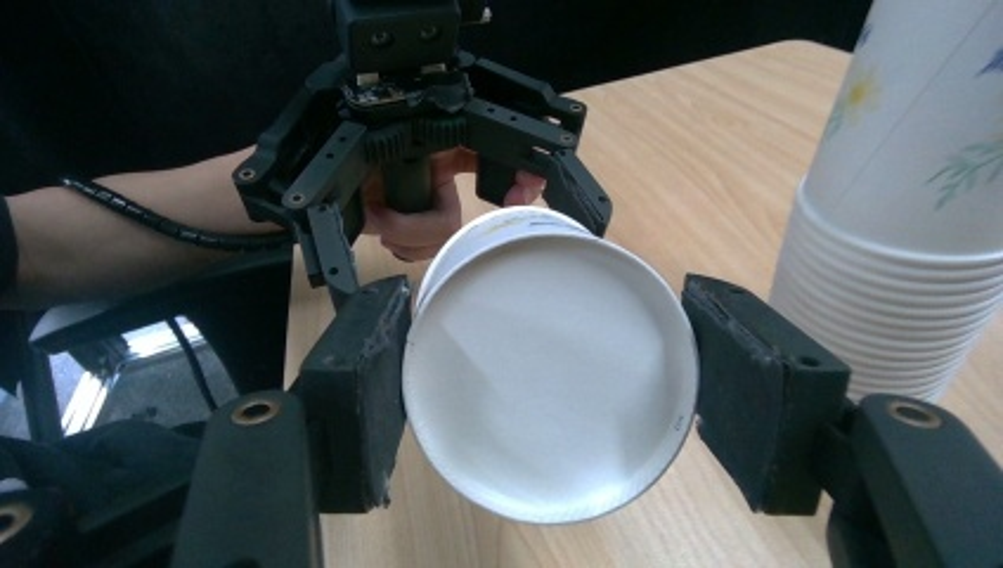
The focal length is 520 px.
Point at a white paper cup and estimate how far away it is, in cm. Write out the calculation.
Pixel: (552, 368)
Edge pixels: (418, 305), (679, 445)
Apparent size = √((679 − 418)² + (445 − 305)²) = 296 px
True size ≈ 5.1 cm
Depth = focal length × true size ÷ apparent size = 520 × 5.1 ÷ 296 = 9.0 cm
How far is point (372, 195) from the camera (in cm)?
25.5
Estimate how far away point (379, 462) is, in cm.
7.7
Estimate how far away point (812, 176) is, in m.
0.189
